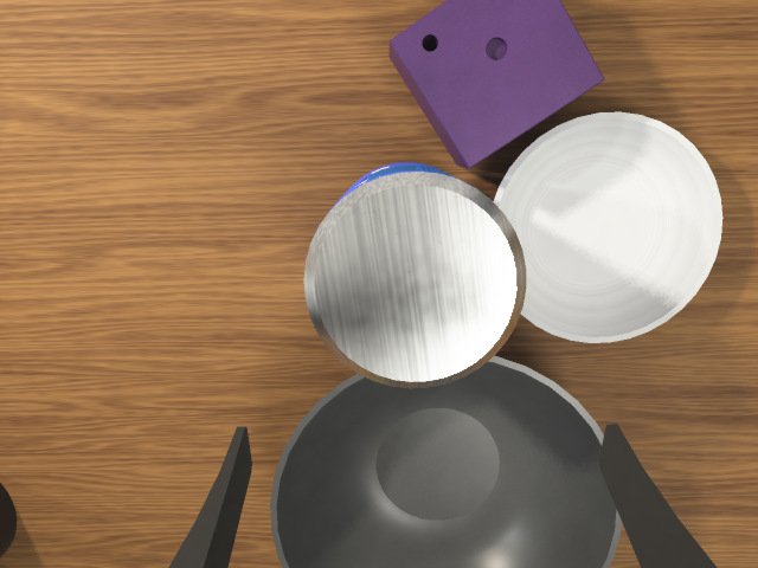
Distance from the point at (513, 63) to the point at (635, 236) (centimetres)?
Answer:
11 cm
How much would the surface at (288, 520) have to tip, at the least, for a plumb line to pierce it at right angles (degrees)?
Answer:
69°
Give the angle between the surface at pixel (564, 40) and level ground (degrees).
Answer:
0°
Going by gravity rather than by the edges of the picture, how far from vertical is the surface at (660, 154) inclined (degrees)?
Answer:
45°
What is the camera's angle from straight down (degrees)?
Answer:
13°
